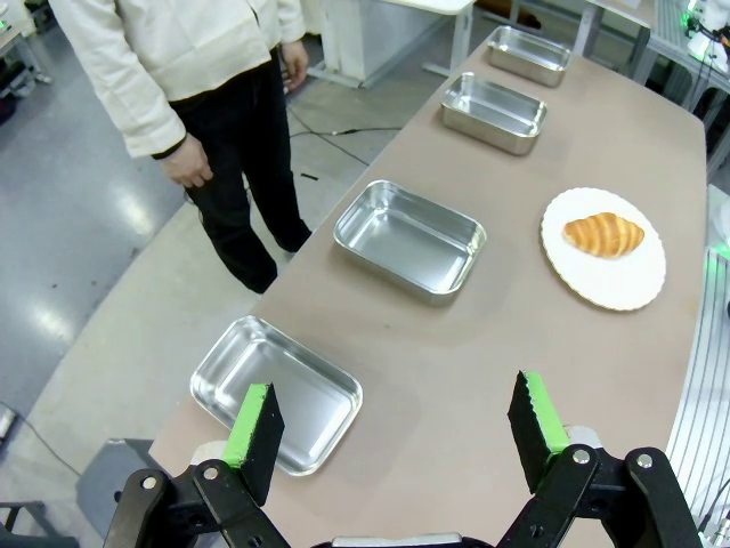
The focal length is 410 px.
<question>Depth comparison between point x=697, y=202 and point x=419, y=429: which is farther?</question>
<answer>Point x=697, y=202.</answer>
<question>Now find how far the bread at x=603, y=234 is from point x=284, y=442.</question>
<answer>Around 53.0 cm.</answer>
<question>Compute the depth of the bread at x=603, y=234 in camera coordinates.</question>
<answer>Around 54.5 cm.</answer>
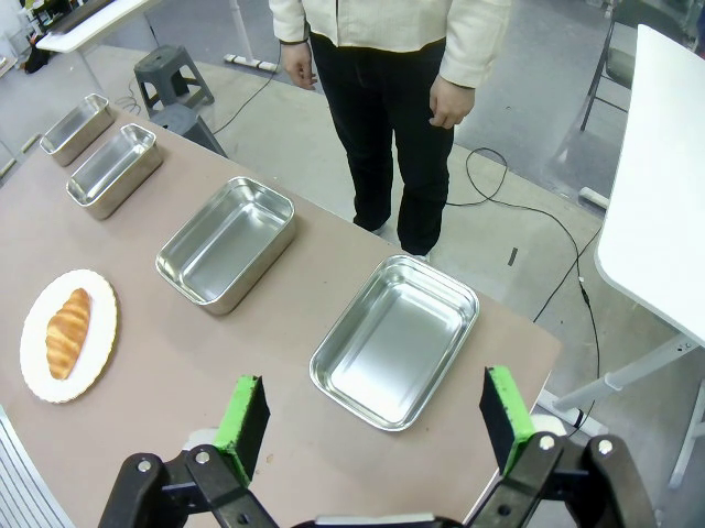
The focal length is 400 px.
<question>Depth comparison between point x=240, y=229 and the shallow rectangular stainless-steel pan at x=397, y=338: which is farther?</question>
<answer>Point x=240, y=229.</answer>
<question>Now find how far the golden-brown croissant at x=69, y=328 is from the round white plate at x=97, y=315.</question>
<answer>Around 5.1 cm.</answer>
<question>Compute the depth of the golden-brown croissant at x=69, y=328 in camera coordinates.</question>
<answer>Around 47.5 cm.</answer>
